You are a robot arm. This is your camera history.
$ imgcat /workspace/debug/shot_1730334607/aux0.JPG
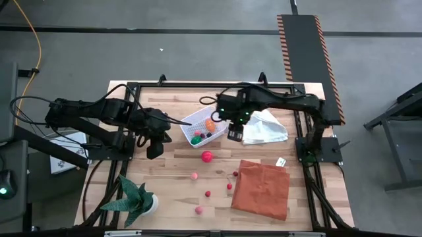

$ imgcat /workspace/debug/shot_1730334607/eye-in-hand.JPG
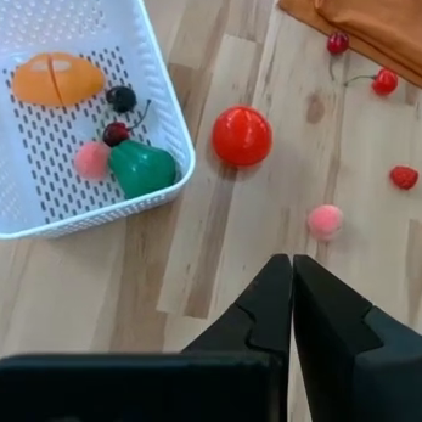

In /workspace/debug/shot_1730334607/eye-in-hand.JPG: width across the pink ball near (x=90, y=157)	3 centimeters
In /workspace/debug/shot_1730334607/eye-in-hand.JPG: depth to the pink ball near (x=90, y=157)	32 centimeters
